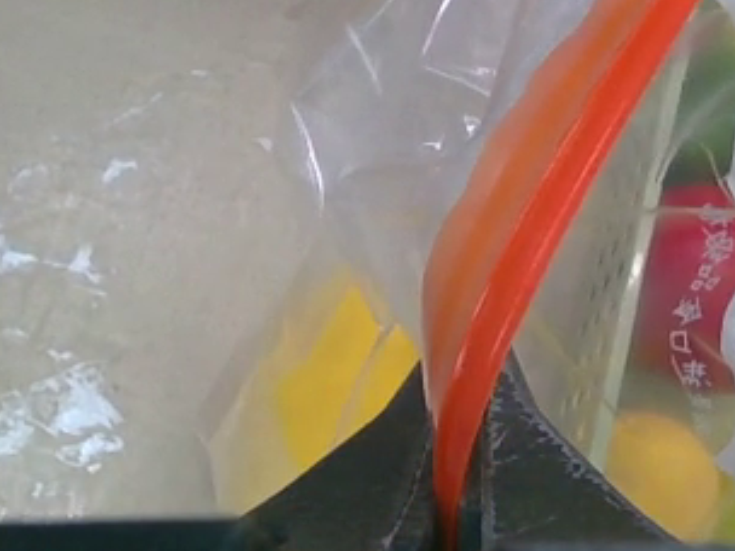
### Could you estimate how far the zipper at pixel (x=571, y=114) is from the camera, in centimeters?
9.8 centimeters

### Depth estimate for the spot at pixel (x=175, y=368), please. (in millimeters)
353 millimeters

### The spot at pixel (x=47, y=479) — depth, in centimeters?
33.7 centimeters

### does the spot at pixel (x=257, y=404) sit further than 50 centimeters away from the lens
no

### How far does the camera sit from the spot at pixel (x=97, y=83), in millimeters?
380 millimeters

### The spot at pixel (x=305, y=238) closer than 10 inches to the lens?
no

